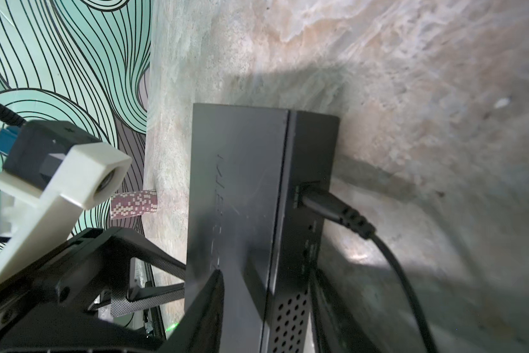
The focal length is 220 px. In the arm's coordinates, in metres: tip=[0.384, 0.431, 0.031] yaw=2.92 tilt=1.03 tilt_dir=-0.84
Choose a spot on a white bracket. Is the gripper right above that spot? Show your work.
White bracket: at (59, 186)
Where the gripper would land: (262, 281)
Error right in the picture ≈ -0.078 m
Error up in the picture ≈ 0.038 m
Picture right, in the arm's axes = (cos(yaw), sin(yaw)) = (cos(2.92), sin(2.92)) = (-0.976, 0.220)
Picture up, in the arm's axes = (-sin(yaw), cos(yaw)) = (-0.220, -0.976)
Move = error right * picture right + error up * picture up = -0.078 * (-0.976, 0.220) + 0.038 * (-0.220, -0.976) = (0.068, -0.054) m
Target = tip + move = (0.384, 0.431) + (0.068, -0.054) = (0.452, 0.377) m
Distance to move = sqrt(0.068^2 + (-0.054)^2) = 0.087 m
Lined up (within 0.02 m)? 0.087 >= 0.02, so no
